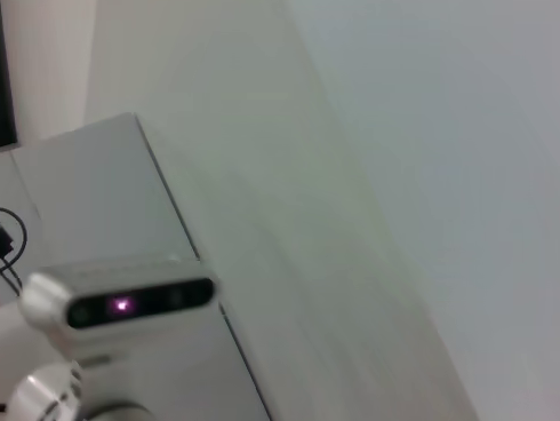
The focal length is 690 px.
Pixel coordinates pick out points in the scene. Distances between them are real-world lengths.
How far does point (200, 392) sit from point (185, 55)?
846 millimetres

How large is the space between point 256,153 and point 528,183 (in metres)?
0.559

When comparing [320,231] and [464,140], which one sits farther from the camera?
[320,231]

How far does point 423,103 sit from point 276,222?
502 millimetres

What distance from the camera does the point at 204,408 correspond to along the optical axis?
5.367ft

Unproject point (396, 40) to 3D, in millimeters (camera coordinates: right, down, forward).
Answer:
(107, -156, 640)

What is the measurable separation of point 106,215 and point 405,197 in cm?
90.1

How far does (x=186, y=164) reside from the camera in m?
1.350

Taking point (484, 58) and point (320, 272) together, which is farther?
point (320, 272)

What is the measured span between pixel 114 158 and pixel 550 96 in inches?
44.05

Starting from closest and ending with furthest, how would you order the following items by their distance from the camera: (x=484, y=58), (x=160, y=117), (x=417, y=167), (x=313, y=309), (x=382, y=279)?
(x=484, y=58) < (x=417, y=167) < (x=382, y=279) < (x=313, y=309) < (x=160, y=117)

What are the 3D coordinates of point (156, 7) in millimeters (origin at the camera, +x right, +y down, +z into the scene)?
(-205, -335, 1165)

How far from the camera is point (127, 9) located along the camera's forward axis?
4.230ft

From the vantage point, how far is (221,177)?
48.57 inches

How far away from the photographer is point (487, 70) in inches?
21.95

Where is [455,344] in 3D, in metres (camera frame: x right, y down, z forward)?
(0.193, 0.148, 0.756)

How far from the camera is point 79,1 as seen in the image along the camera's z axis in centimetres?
144.3

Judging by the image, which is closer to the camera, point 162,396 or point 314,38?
point 314,38

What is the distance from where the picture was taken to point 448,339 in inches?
29.99

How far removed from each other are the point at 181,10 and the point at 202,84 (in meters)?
0.116

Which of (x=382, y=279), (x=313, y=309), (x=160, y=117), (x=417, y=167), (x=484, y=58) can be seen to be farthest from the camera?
(x=160, y=117)

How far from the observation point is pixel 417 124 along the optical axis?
66.2 cm

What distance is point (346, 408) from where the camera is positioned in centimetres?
115.8
